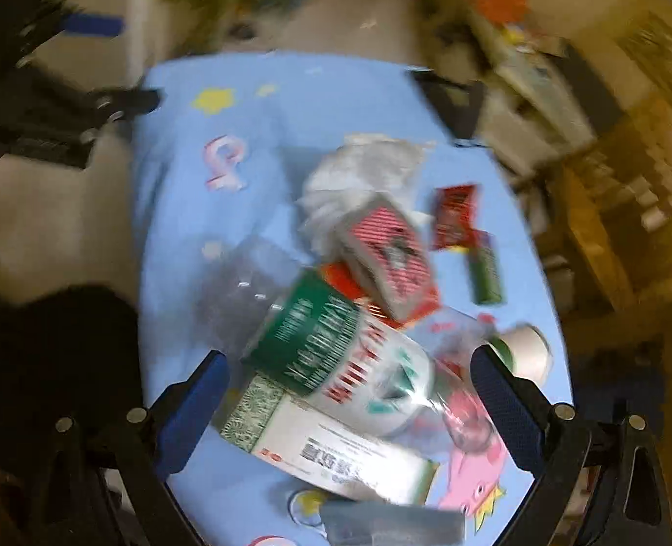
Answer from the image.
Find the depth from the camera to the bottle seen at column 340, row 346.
15.6 cm.
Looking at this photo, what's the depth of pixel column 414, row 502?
18.3 cm.
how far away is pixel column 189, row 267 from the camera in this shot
20.0 cm.
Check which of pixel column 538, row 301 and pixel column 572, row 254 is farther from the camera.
Pixel column 572, row 254.
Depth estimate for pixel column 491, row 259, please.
30.9 cm.
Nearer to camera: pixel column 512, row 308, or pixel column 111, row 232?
Pixel column 512, row 308.
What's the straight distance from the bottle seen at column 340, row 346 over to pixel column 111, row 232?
70.0 cm.
